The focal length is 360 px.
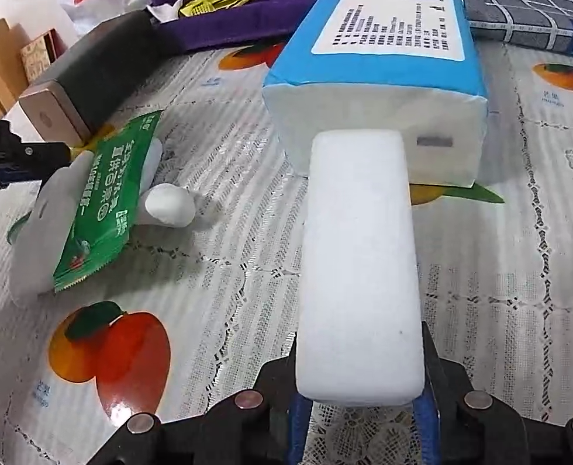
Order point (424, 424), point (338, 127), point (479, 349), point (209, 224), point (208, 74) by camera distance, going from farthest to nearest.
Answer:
point (208, 74), point (209, 224), point (338, 127), point (479, 349), point (424, 424)

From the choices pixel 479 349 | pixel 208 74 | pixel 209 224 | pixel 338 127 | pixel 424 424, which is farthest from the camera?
pixel 208 74

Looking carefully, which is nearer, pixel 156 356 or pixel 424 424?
pixel 424 424

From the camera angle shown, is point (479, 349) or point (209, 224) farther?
point (209, 224)

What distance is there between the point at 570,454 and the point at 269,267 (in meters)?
0.127

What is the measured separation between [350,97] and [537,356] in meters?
0.120

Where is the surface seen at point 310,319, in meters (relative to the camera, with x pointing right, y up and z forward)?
(0.005, -0.021, 0.086)

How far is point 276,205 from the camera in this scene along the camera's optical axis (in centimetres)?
16.9

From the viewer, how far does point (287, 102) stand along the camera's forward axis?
0.453 ft

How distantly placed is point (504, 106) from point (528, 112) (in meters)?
0.016

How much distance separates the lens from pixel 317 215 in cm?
10.2

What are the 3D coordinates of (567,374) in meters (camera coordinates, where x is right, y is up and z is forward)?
(0.099, -0.053, 0.093)

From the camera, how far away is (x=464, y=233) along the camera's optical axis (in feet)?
0.451

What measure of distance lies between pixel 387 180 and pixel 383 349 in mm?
51

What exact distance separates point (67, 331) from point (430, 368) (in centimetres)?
17.4

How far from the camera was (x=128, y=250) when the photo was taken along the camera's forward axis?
7.04 inches

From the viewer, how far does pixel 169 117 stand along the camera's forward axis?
0.246 m

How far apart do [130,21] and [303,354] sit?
31.7 cm

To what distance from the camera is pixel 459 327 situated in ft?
0.383

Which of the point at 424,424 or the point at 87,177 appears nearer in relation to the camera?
the point at 424,424

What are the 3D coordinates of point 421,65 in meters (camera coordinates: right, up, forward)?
(0.049, 0.065, 0.120)

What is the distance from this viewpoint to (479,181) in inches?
5.91

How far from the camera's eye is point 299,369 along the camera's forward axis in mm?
81
